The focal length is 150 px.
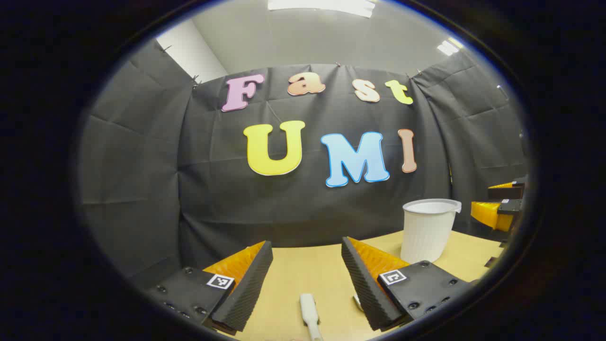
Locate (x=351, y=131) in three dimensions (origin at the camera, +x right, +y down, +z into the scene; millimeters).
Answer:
(275, -267, 805)

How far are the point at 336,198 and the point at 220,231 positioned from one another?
67.1cm

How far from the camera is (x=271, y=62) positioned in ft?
5.10

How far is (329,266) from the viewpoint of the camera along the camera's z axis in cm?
52.2

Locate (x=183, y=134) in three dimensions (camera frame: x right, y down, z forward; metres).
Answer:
(-0.797, -0.292, 0.753)

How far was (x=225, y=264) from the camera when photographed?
0.09 metres

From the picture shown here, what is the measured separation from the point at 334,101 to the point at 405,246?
959mm

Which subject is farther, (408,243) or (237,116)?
(237,116)

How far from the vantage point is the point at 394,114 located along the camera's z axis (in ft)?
2.73

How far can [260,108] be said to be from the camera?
832 millimetres

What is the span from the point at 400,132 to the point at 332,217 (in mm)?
732

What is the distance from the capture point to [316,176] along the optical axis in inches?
29.44

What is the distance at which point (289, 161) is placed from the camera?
0.76 metres

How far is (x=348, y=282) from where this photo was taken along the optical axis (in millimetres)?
392

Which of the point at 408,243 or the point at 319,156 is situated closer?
the point at 408,243

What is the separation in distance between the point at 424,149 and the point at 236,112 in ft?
4.23

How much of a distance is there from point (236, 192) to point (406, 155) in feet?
3.35

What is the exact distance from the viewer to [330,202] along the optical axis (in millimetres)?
738

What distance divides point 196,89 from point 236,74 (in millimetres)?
385

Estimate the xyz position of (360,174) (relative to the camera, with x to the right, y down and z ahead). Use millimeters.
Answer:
(298, 9, 750)
